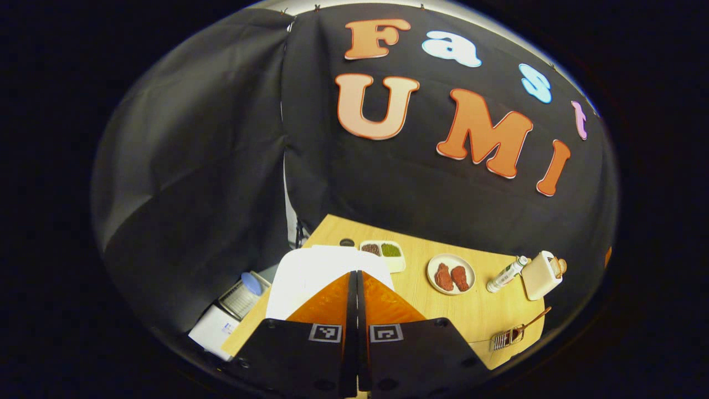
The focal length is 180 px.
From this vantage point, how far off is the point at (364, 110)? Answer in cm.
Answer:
The camera is 62.7 cm from the point at (364, 110).
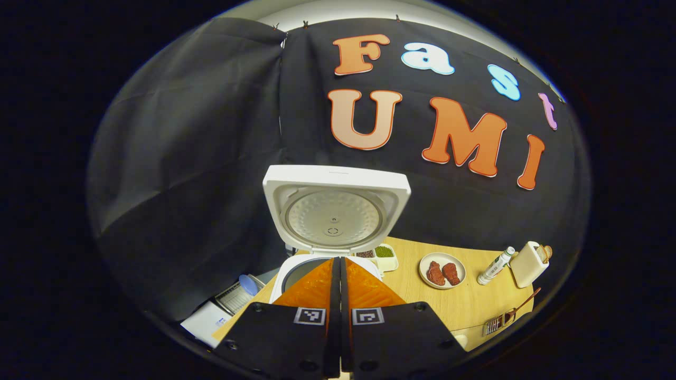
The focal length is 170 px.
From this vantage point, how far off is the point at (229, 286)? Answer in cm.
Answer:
The camera is 74.9 cm from the point at (229, 286).
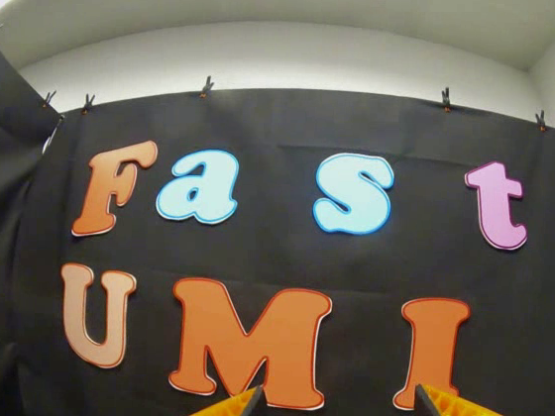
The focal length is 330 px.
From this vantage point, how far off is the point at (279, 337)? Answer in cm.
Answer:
The camera is 63.1 cm from the point at (279, 337).
